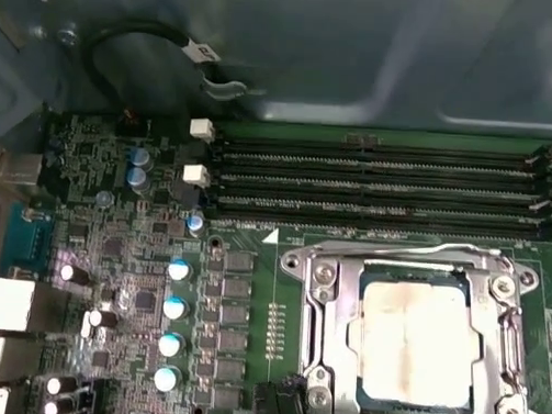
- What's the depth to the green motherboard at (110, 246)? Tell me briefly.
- Maybe 0.180 meters.
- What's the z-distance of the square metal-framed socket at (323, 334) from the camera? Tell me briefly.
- 0.167 meters, roughly.
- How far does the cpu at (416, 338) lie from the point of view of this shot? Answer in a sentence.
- That's 0.164 meters.
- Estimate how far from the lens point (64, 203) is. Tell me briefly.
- Approximately 0.185 meters.
